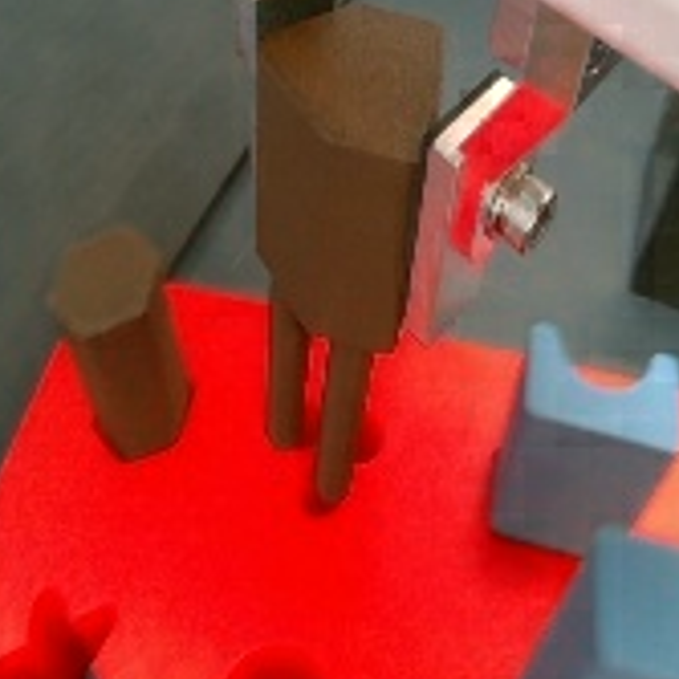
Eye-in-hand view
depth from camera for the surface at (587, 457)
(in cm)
~16.7 cm.
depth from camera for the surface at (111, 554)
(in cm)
~19.8 cm.
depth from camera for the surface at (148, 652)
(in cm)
~18.3 cm.
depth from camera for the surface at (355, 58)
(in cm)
~13.5 cm.
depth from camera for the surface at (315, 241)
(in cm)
~13.8 cm.
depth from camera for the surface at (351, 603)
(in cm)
~19.0 cm.
